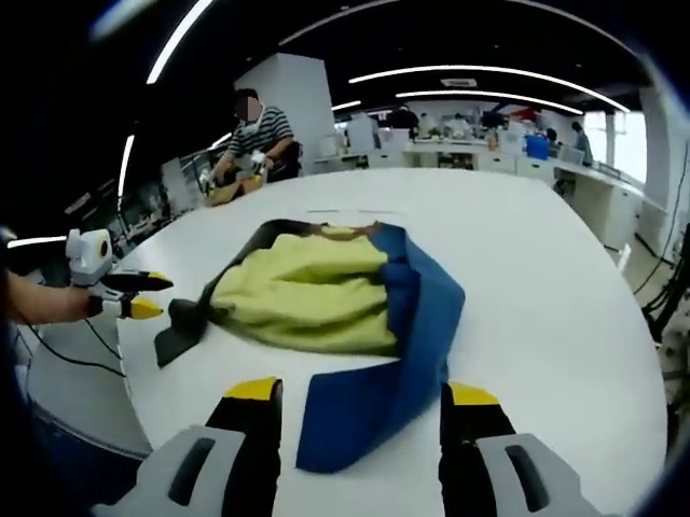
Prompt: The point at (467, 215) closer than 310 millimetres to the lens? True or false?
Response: false

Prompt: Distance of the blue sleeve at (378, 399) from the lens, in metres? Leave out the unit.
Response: 0.146

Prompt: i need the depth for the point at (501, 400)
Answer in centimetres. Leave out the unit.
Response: 12.8

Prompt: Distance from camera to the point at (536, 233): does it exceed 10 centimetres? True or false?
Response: true

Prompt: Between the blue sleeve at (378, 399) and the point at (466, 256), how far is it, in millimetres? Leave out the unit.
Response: 234

